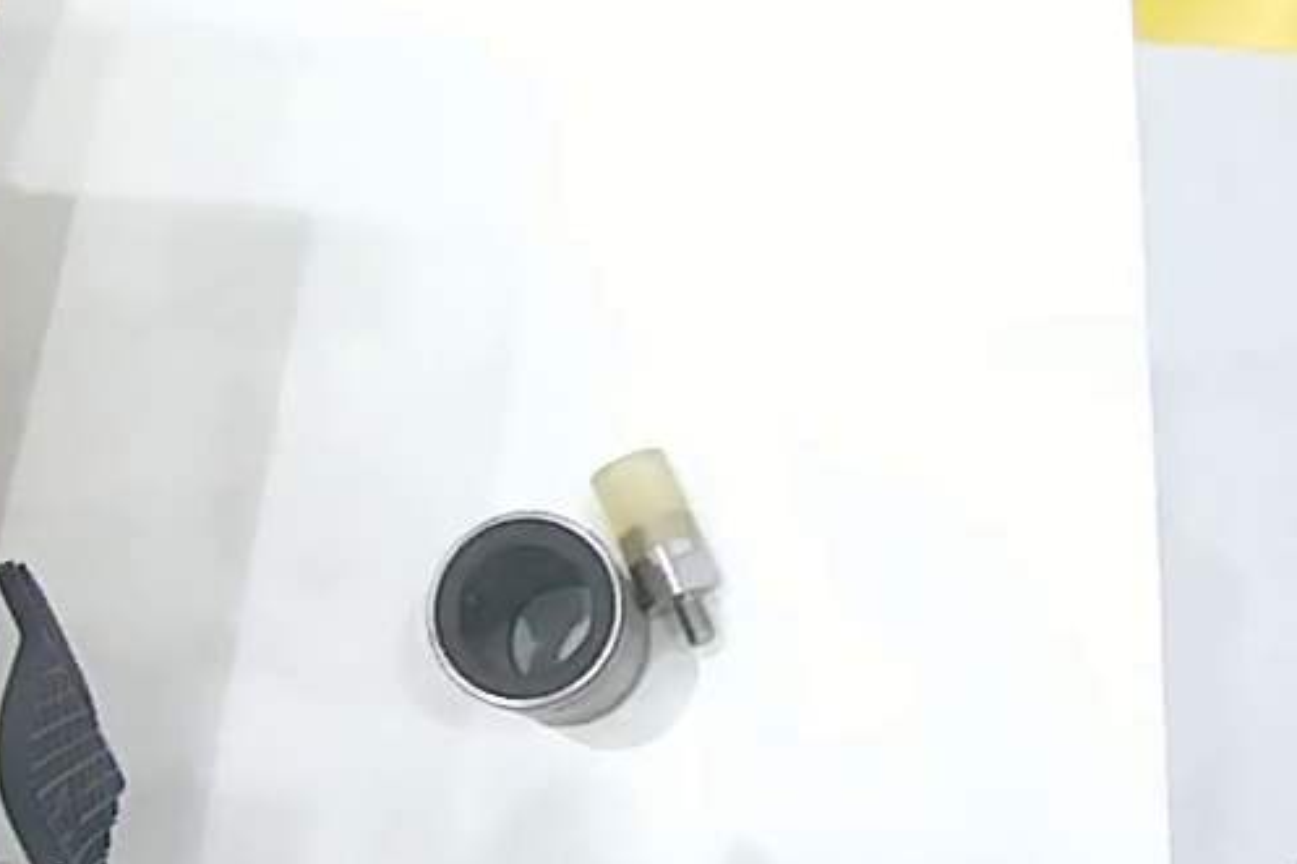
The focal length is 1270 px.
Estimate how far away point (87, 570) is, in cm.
40.5
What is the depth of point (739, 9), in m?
0.44
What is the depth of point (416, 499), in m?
0.40
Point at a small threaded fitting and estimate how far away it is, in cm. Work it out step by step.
Location: (656, 539)
Edge pixels: (623, 458), (708, 645)
Size in pixels = √((708 - 623)² + (645 - 458)²) = 205 px
Actual size ≈ 6.1 cm
Depth = focal length × actual size / size in pixels = 1270 × 6.1 / 205 = 37.8 cm
